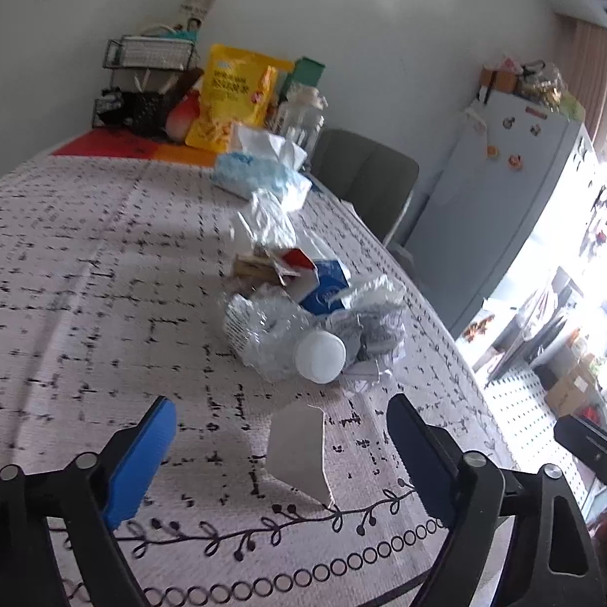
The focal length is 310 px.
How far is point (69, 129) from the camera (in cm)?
69.9
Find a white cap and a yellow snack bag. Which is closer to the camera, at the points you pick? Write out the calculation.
White cap: at (319, 356), depth ~ 18.7 cm
Yellow snack bag: at (240, 79), depth ~ 57.0 cm
Depths: 18.7 < 57.0
Closer: white cap
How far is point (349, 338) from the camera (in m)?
0.22
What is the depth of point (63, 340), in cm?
17.4
